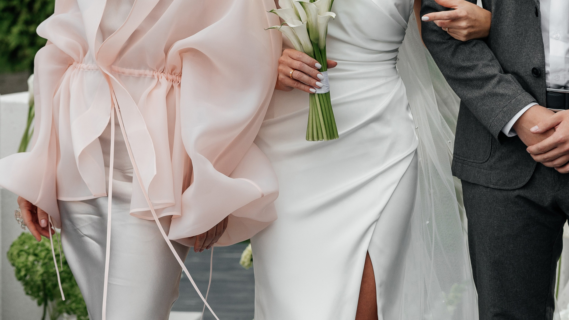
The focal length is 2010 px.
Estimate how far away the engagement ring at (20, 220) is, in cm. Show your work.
Endpoints: (15, 209), (23, 230)
Physical span ~ 4.6 cm
Span in the image = sqrt((23 - 15)**2 + (230 - 209)**2) = 22 px
Distance = focal length * physical span / span in the image = 2010 * 4.6 / 22 = 420.3 cm
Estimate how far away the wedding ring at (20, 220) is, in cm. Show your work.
Endpoints: (15, 209), (23, 230)
Physical span ~ 4.6 cm
Span in the image = sqrt((23 - 15)**2 + (230 - 209)**2) = 22 px
Distance = focal length * physical span / span in the image = 2010 * 4.6 / 22 = 420.3 cm
